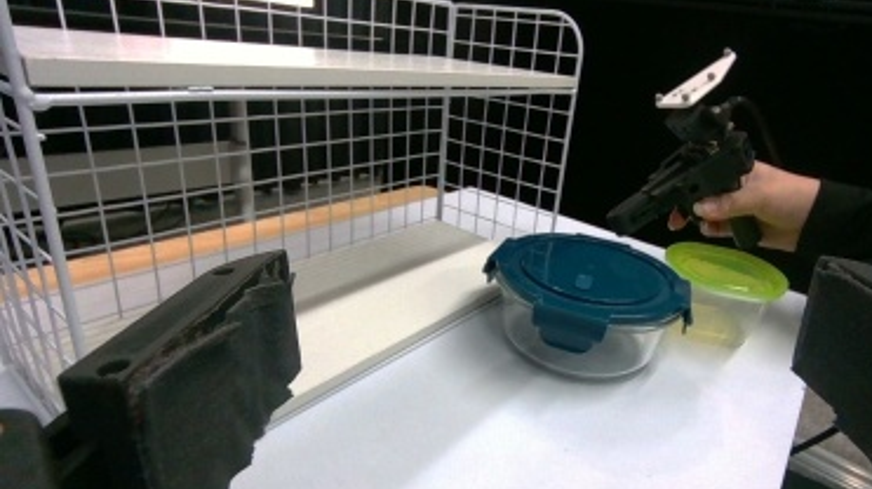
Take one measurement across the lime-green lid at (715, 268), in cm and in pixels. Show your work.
Physical size: about 9.8 cm
Endpoints: (667, 258), (786, 284)
Apparent size = sqrt((786 - 667)^2 + (284 - 258)^2) = 122 px
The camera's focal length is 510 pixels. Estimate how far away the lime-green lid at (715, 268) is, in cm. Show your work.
Distance = focal length * physical size / apparent size = 510 * 9.8 / 122 = 41.0 cm
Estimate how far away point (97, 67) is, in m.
0.177
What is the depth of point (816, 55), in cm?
103.4
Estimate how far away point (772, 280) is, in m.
0.430
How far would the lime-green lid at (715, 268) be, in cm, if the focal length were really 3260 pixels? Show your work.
Distance = focal length * physical size / apparent size = 3260 * 9.8 / 122 = 261.9 cm
